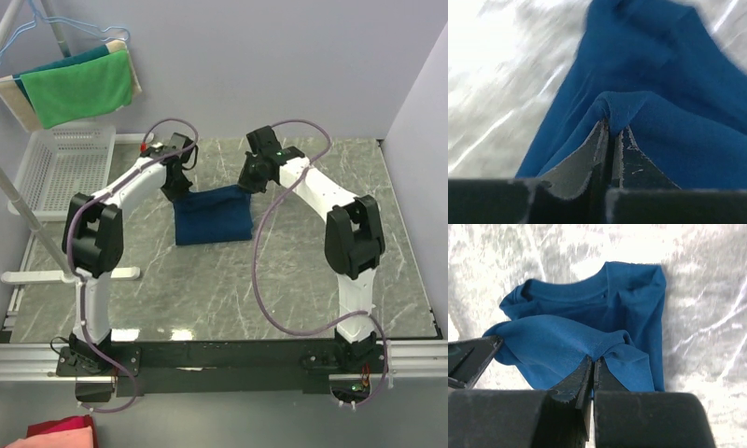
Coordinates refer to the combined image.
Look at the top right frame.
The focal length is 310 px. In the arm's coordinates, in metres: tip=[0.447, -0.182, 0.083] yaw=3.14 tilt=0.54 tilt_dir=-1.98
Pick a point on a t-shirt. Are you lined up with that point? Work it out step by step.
T-shirt: at (707, 137)
Spot straight below the gripper: (599, 88)
Offset right in the image ≈ 0.056 m
Offset up in the image ≈ -0.019 m
Image right, in the arm's axes = (cos(yaw), sin(yaw)) = (cos(3.14), sin(3.14)) = (-1.000, 0.002)
Image up, in the arm's axes = (-sin(yaw), cos(yaw)) = (-0.002, -1.000)
Move = offset right · image right + offset up · image up = 0.056 · (-1.000, 0.002) + (-0.019) · (-0.002, -1.000) = (-0.056, 0.019) m
Target = tip + move = (0.447, -0.182) + (-0.056, 0.019) = (0.391, -0.163) m
Length of the move = √((-0.056)² + 0.019²) = 0.059 m
Lined up (within 0.02 m)? 0.059 ≥ 0.02, so no
